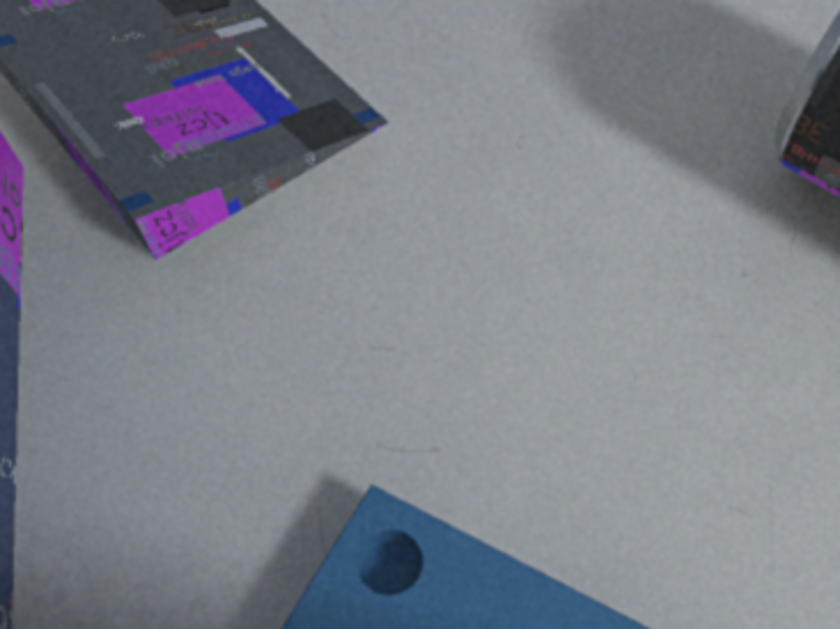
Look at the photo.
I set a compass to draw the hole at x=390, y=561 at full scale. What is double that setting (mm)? 14 millimeters.
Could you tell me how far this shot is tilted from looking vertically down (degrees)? 33°.
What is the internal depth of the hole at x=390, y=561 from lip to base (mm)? 9 millimeters.
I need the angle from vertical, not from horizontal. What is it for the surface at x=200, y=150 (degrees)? 78°.
